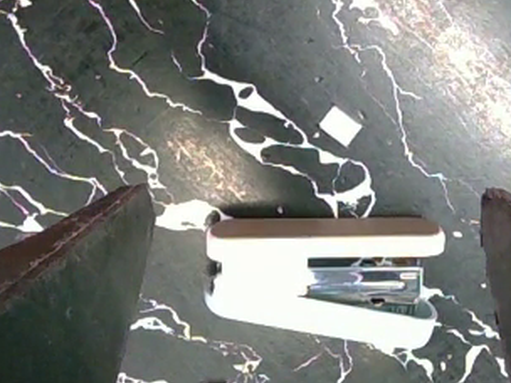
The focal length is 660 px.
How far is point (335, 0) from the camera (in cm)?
29.4
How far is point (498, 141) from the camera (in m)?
0.310
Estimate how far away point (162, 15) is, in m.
0.290
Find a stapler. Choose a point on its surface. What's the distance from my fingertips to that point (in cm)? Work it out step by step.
Where the fingertips would meet: at (311, 202), depth ~ 14.9 cm
Stapler: at (342, 278), depth ~ 29.0 cm
Ahead = object depth - fingertip depth = 29.0 - 14.9 = 14.1 cm
Right of the fingertips ~ 1.2 cm
Down from the fingertips ~ 5.2 cm
Distance = sqrt(ahead**2 + right**2 + down**2) = sqrt(14.1**2 + 1.2**2 + 5.2**2) = 15.1 cm
